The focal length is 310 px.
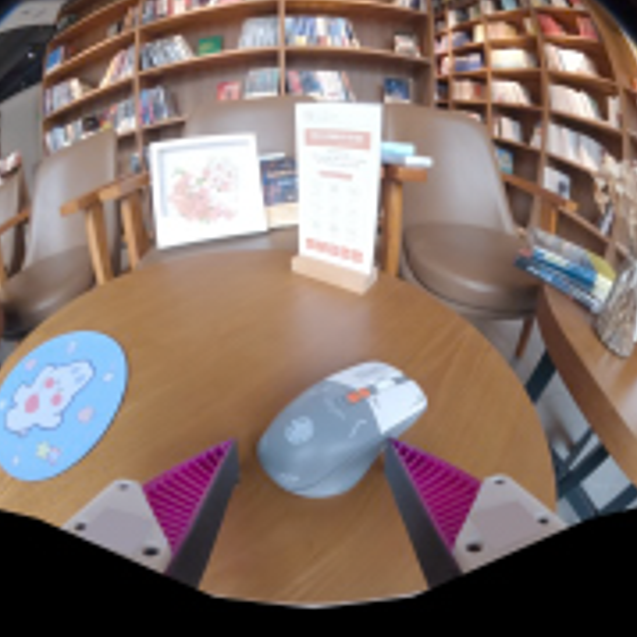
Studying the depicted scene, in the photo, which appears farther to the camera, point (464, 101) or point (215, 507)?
point (464, 101)

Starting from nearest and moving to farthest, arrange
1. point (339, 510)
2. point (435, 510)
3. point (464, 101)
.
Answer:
point (435, 510), point (339, 510), point (464, 101)

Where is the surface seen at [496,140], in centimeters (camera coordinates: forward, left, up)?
(213.7, -162.8, 163.4)

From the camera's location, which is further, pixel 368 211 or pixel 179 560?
pixel 368 211

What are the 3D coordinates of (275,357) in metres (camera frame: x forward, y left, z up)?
(0.278, 0.038, -0.035)

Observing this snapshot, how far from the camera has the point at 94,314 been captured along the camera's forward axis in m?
0.326

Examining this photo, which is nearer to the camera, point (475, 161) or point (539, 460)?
point (539, 460)

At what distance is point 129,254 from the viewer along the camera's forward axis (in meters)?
0.715

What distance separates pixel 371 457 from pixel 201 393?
5.76 inches

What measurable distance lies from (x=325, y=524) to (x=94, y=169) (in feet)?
3.893

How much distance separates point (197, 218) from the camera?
2.352 ft

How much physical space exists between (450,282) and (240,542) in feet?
2.034

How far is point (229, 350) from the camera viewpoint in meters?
0.284

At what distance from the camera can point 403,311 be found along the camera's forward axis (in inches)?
13.36

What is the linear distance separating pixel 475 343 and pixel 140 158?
2.060m

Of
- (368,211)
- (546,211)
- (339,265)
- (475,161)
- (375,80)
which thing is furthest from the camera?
(375,80)

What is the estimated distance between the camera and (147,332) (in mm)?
301

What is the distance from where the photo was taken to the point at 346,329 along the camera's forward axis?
1.024ft

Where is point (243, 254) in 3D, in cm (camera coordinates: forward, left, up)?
(45.2, 11.2, 9.7)

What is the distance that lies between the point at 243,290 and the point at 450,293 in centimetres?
46.3

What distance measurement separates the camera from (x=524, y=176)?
204.7 cm

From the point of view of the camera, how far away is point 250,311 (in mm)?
335

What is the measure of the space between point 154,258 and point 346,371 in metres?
0.631
